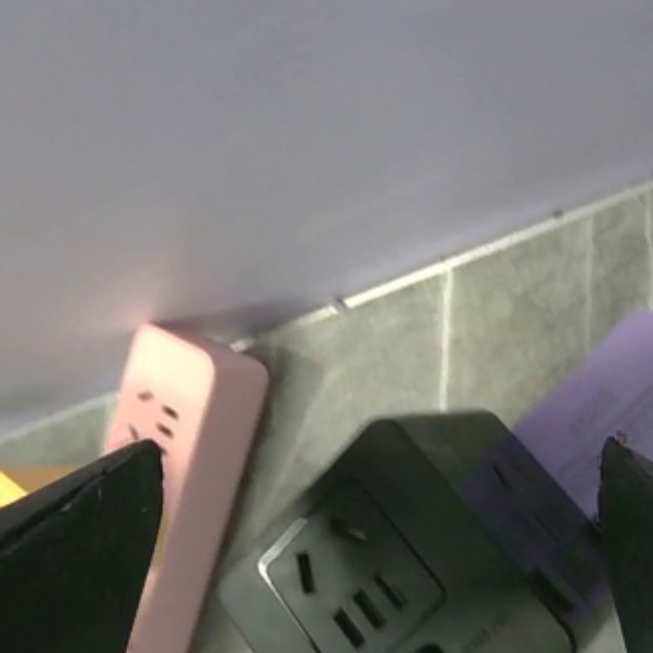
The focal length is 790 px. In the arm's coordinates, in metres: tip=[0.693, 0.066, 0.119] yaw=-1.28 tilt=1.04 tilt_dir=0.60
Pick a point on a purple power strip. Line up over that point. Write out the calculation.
Purple power strip: at (649, 382)
Spot straight below the gripper: (390, 460)
Offset right in the picture ≈ 0.038 m
Offset up in the picture ≈ 0.018 m
Picture right, in the arm's axes = (cos(yaw), sin(yaw)) = (cos(-1.28), sin(-1.28)) = (0.287, -0.958)
Picture up, in the arm's axes = (-sin(yaw), cos(yaw)) = (0.958, 0.287)
Move = offset right × picture right + offset up × picture up = 0.038 × (0.287, -0.958) + 0.018 × (0.958, 0.287) = (0.028, -0.031) m
New position = tip + move = (0.693, 0.066) + (0.028, -0.031) = (0.721, 0.035) m
Length of the move = √(0.028² + (-0.031)²) = 0.042 m
Lined up before the move (within 0.02 m)? 0.042 ≥ 0.02, so no
